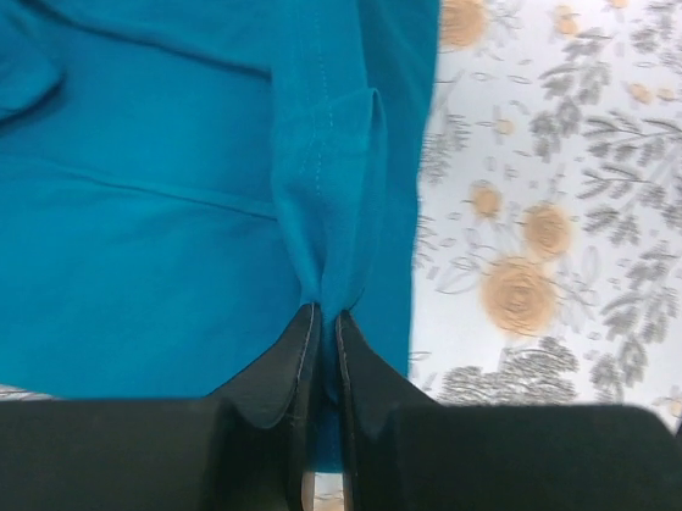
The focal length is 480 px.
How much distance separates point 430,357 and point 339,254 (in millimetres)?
105

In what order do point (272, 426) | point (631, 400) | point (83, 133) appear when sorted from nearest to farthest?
point (272, 426), point (83, 133), point (631, 400)

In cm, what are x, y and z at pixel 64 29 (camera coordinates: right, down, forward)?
(-13.7, -11.2, 23.2)

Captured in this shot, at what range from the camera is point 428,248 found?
0.249 metres

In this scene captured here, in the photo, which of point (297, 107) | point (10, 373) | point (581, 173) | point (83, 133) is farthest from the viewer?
point (581, 173)

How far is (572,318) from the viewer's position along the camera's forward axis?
0.838 feet

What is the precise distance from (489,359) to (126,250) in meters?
0.182

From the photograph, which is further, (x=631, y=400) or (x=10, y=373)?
(x=631, y=400)

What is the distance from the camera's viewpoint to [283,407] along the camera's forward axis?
73mm

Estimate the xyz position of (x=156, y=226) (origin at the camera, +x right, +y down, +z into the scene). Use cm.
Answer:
(-8.5, -1.3, 21.8)

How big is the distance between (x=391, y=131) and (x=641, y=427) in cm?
18.2

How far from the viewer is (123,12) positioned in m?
0.241

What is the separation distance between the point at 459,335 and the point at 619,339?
9.2 centimetres

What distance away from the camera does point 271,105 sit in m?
0.246

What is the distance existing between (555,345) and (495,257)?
0.180 feet

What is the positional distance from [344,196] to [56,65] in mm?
162

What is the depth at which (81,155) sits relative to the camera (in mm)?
220

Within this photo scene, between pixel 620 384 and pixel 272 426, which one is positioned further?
pixel 620 384

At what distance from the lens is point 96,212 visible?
8.42 inches

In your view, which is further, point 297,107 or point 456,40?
point 456,40

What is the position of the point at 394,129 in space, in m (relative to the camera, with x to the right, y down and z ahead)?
(0.023, -0.053, 0.203)

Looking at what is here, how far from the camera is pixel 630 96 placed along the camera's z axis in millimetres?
299

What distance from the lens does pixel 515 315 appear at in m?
0.250
